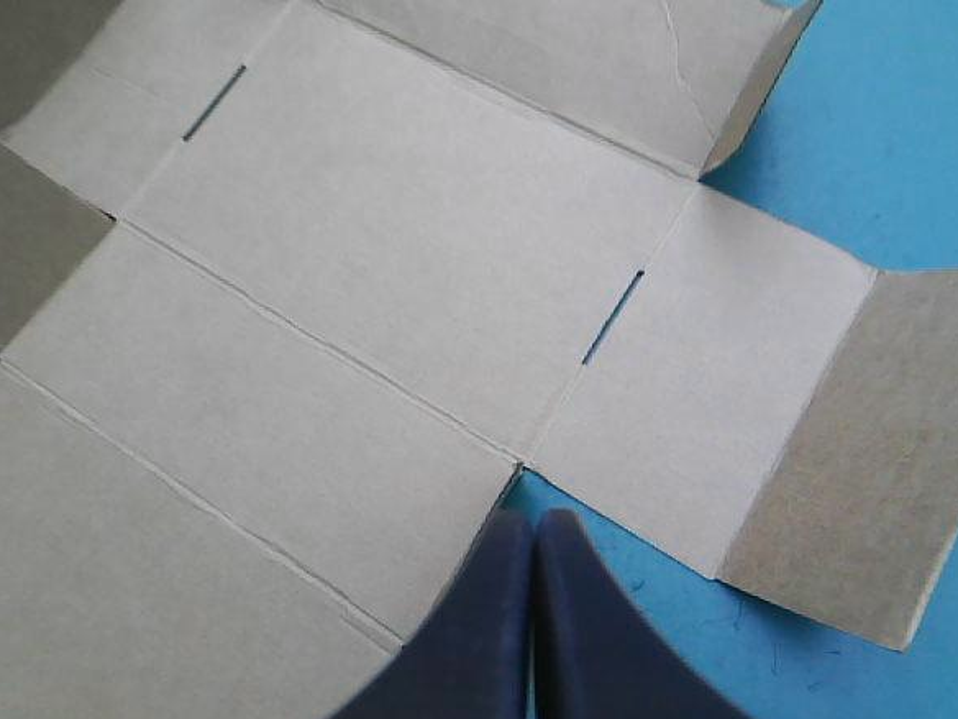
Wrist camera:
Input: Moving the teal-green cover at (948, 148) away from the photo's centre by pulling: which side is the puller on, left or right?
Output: right
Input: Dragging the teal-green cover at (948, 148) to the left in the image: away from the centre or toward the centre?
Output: toward the centre
